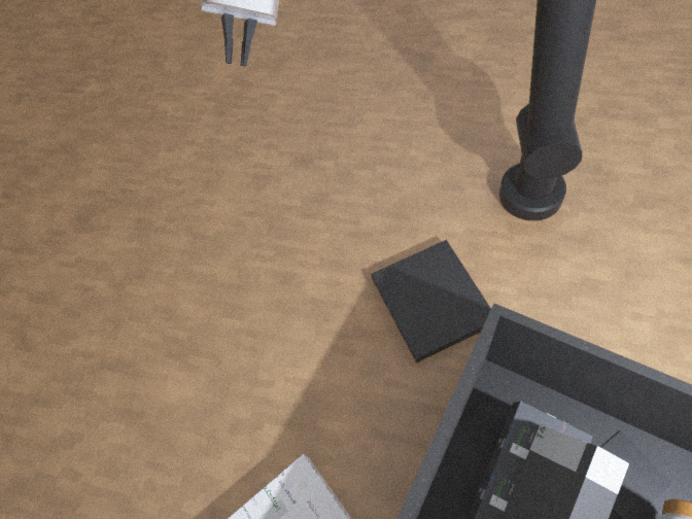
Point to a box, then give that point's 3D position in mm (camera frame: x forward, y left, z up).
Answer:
(431, 300), at (773, -133, -62)

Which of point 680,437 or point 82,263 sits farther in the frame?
point 82,263

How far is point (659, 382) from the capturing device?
0.530m

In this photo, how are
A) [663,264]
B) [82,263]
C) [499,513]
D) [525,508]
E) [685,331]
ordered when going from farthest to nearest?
[82,263] > [663,264] > [685,331] > [499,513] > [525,508]

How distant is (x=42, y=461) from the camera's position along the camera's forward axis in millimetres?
758

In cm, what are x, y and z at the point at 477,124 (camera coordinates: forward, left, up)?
(95.7, -25.1, 25.8)

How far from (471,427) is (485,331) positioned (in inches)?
7.26

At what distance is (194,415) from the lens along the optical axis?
29.91 inches

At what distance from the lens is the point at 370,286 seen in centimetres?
82.2

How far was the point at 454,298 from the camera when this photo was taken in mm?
769

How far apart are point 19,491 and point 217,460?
0.291 m

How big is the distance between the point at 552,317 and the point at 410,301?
0.215 metres

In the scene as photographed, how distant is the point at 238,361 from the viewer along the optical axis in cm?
79.1

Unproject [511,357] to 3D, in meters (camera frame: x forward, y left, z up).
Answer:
(0.681, -0.225, -0.134)

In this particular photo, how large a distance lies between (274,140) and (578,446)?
0.755 meters

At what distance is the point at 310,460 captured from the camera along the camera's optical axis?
699 mm

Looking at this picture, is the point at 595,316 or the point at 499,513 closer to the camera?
the point at 499,513

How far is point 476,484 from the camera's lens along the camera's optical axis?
65.8cm
